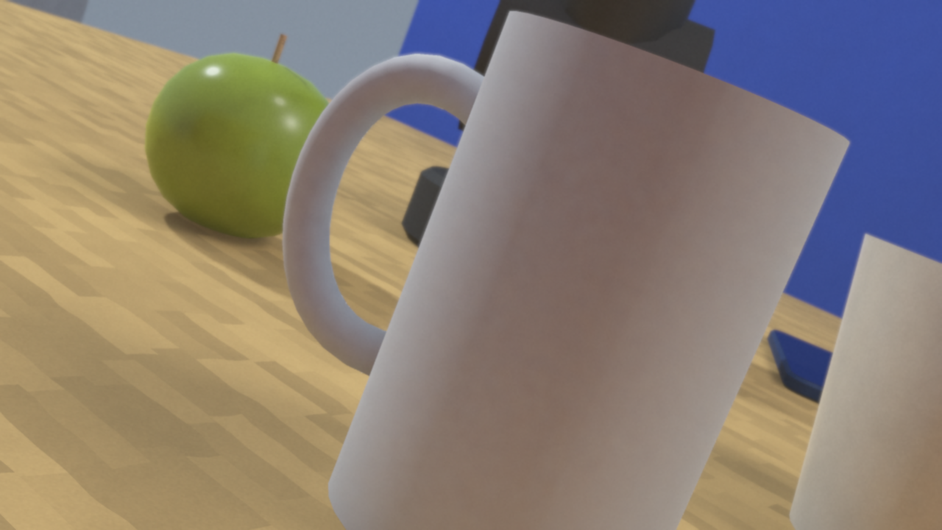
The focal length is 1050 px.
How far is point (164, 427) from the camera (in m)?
0.199
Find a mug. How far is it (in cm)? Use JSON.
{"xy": [558, 283], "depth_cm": 16.6}
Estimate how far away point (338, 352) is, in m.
0.216
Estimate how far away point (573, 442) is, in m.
0.169
